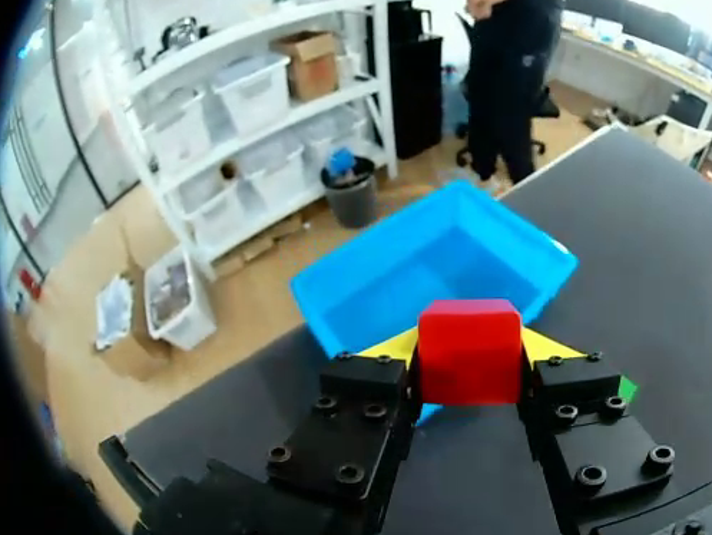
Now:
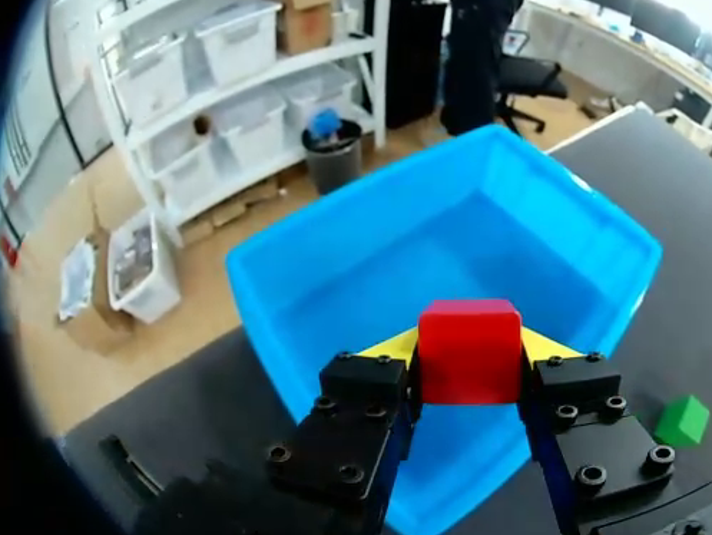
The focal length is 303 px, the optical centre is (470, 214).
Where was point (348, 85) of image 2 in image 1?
[359, 123]
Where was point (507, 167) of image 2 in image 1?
[472, 208]
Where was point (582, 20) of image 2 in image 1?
[575, 35]
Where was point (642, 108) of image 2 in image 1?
[617, 127]
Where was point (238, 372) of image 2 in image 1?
[294, 356]
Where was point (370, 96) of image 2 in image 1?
[379, 132]
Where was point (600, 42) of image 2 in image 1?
[595, 54]
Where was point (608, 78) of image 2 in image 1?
[607, 88]
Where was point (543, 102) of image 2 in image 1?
[545, 122]
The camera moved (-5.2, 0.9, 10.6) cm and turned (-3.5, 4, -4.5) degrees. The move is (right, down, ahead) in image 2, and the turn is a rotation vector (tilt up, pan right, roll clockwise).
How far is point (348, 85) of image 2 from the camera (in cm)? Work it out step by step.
Same point in image 1: (359, 123)
Lens distortion: too large to triangulate
Depth ≈ 112.1 cm
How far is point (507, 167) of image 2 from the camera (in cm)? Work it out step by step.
Same point in image 1: (472, 208)
Lens distortion: small
Without the rotation = (472, 208) rotated by (3.5, -4, 4.5) degrees = (452, 189)
Disparity in x = 452 − 507 = -55 px
Pixels from centre = 452 − 470 = -18 px
Depth = (focal length × move right − pixels from centre × move ahead) ÷ disparity = (303 × (-5.2) − (-18) × 10.6) ÷ (-55) = (-1575.6 − (-190.8)) ÷ (-55) = -1384.8 ÷ (-55) = 25.2 cm
